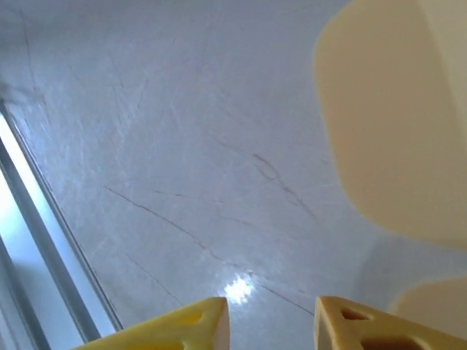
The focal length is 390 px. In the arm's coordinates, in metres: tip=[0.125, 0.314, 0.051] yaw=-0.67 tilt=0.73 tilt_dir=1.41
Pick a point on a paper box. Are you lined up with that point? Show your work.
Paper box: at (451, 71)
Going straight down, the gripper lands at: (318, 295)
Error right in the picture ≈ 0.046 m
Error up in the picture ≈ 0.068 m
Picture right, in the arm's axes = (cos(yaw), sin(yaw)) = (cos(-0.67), sin(-0.67)) = (0.784, -0.621)
Picture up, in the arm's axes = (-sin(yaw), cos(yaw)) = (0.621, 0.784)
Move = error right × picture right + error up × picture up = 0.046 × (0.784, -0.621) + 0.068 × (0.621, 0.784) = (0.078, 0.025) m
Target = tip + move = (0.125, 0.314) + (0.078, 0.025) = (0.203, 0.339) m
Length of the move = √(0.078² + 0.025²) = 0.082 m
Lined up (within 0.02 m)? 0.082 ≥ 0.02, so no
